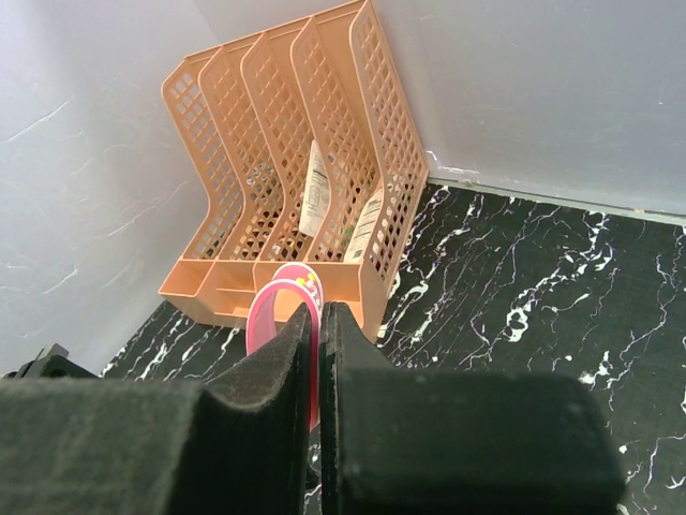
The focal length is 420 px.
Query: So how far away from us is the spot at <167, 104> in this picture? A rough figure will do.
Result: ~25 in
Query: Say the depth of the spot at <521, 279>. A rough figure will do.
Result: ~20 in
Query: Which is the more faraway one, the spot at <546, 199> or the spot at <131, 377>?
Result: the spot at <131, 377>
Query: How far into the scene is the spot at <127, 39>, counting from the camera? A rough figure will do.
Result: ~25 in
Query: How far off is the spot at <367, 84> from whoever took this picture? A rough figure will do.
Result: ~19 in
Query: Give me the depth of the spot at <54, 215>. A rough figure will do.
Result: ~25 in
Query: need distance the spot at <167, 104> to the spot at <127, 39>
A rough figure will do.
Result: ~5 in
